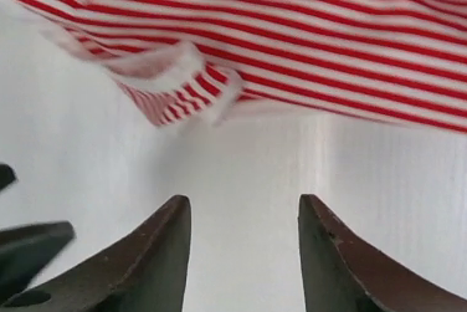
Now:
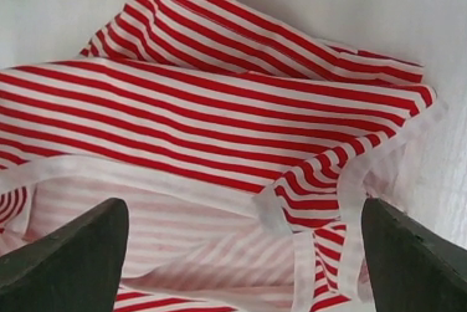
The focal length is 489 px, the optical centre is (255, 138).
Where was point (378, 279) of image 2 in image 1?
on the gripper
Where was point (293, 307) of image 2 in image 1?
hidden
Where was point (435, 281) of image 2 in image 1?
on the gripper
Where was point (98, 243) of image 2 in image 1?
on the gripper
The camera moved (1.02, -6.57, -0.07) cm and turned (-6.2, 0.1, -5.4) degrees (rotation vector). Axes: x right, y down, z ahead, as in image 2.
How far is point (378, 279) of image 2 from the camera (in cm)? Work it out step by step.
Match in image 1: it moves with the camera, so can't triangulate
Depth by eye ≈ 13.1 cm
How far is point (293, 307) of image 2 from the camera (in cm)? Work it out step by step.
Match in image 1: hidden, so can't triangulate
Depth by eye ≈ 29.8 cm
